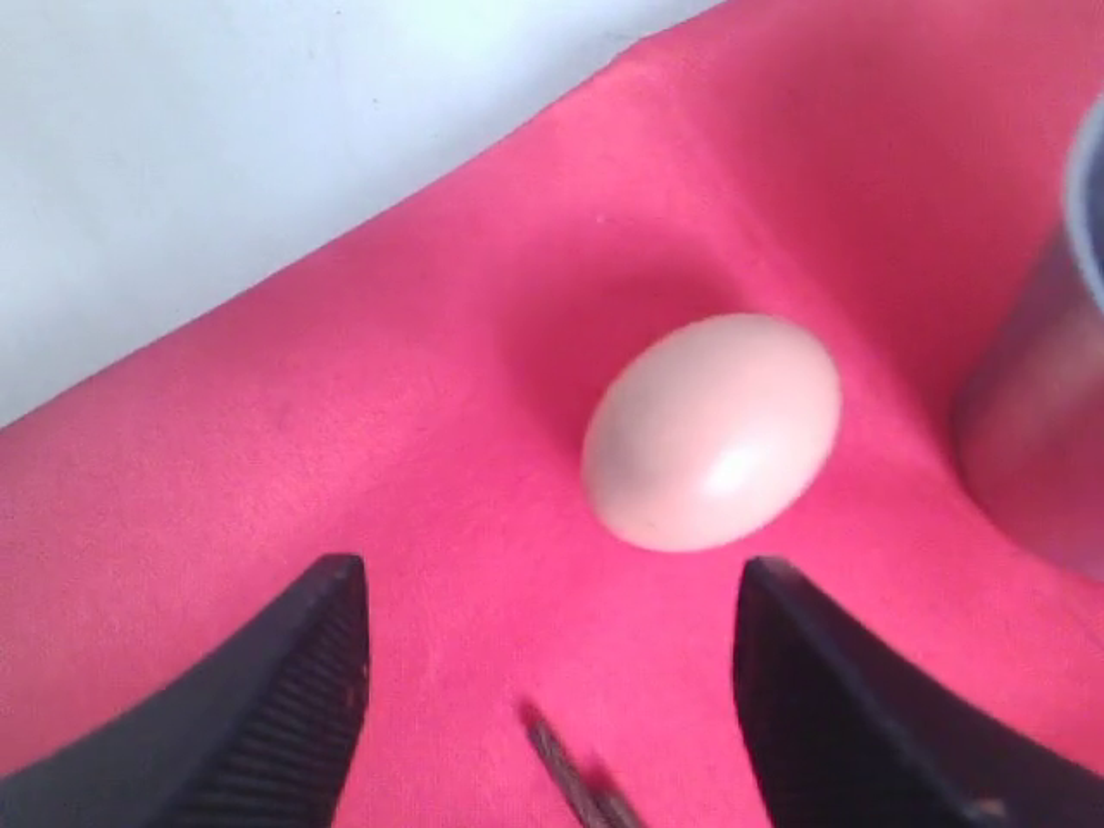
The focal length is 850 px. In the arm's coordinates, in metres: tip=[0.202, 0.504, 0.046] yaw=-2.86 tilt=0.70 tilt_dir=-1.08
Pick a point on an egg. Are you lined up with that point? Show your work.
Egg: at (711, 432)
Spot straight below the gripper: (602, 637)
Error right in the image ~ 0.024 m
Error up in the image ~ 0.037 m
Image right, in the arm's axes = (cos(yaw), sin(yaw)) = (cos(-2.86), sin(-2.86)) = (-0.961, -0.278)
Image up, in the arm's axes = (-sin(yaw), cos(yaw)) = (0.278, -0.961)
Move = error right * image right + error up * image up = 0.024 * (-0.961, -0.278) + 0.037 * (0.278, -0.961) = (-0.013, -0.042) m
Goal = tip + move = (0.202, 0.504) + (-0.013, -0.042) = (0.189, 0.462) m
Distance to move = sqrt((-0.013)**2 + (-0.042)**2) = 0.044 m
Lined up (within 0.02 m)? 0.044 >= 0.02, so no
